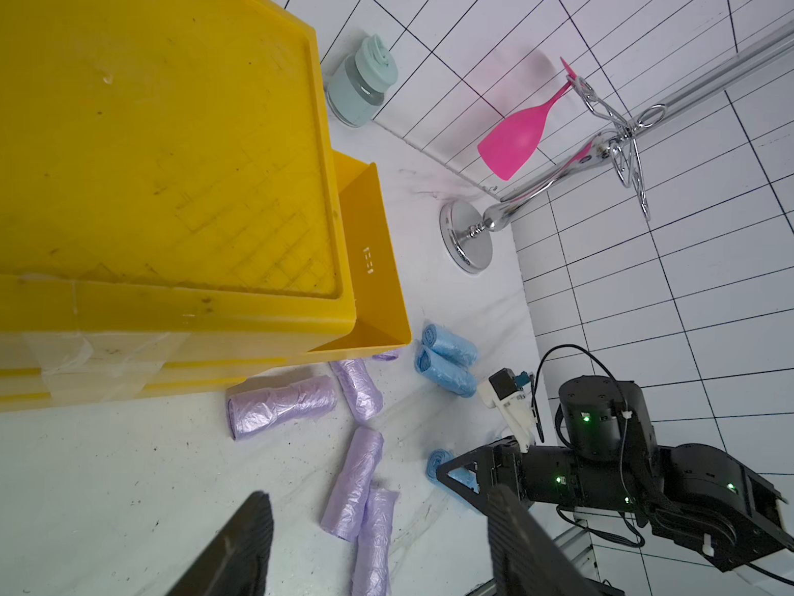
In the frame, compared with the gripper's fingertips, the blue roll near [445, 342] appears higher.
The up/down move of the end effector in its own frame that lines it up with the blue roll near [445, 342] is 19.7 centimeters down.
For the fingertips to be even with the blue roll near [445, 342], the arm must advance 38.7 centimeters.
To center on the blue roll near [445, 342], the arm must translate right.
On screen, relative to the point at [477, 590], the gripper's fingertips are higher.
